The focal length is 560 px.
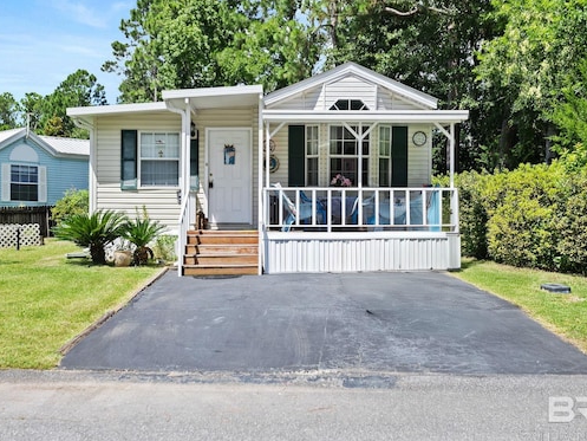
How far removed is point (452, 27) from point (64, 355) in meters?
19.4

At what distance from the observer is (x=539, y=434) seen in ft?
11.9

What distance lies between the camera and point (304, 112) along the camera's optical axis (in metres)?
10.8

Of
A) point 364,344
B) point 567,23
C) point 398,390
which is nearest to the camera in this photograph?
point 398,390

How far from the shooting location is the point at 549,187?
10.3m

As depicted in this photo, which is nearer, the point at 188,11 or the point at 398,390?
the point at 398,390

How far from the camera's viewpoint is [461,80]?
2093 centimetres

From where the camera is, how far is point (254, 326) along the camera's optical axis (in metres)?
6.57

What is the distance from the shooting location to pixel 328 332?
6290 mm

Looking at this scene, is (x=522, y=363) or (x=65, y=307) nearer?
(x=522, y=363)

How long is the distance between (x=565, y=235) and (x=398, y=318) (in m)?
4.64

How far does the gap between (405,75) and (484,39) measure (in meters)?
3.29

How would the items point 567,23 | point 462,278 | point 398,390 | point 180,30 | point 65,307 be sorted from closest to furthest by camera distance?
1. point 398,390
2. point 65,307
3. point 462,278
4. point 567,23
5. point 180,30

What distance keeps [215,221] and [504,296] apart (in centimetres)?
672

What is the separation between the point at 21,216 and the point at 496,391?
18.5 meters

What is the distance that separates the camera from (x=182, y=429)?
12.3 feet

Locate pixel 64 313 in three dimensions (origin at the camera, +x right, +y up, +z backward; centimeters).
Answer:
(-287, -117, -699)

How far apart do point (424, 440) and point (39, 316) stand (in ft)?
16.9

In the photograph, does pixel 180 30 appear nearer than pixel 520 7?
No

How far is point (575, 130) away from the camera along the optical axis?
11937 mm

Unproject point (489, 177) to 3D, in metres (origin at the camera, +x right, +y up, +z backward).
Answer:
(4.26, 0.92, -12.25)

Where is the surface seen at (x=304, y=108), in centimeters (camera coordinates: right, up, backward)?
(24, 256, -1280)

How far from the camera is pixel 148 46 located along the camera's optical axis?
2953cm
